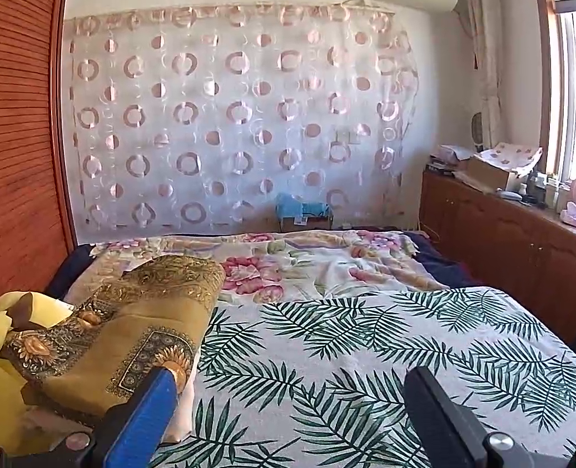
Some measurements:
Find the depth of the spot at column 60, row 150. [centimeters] I'd say 101.6 centimeters.
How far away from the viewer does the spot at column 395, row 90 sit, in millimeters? The camera is 2026 millimeters from the spot at column 395, row 90.
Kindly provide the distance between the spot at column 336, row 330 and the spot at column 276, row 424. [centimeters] I'd say 17.1 centimeters.
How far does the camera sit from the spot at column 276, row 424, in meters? Approximately 0.283 meters.
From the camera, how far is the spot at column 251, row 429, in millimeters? The camera is 276 millimeters from the spot at column 251, row 429.
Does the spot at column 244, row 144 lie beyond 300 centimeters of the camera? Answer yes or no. no
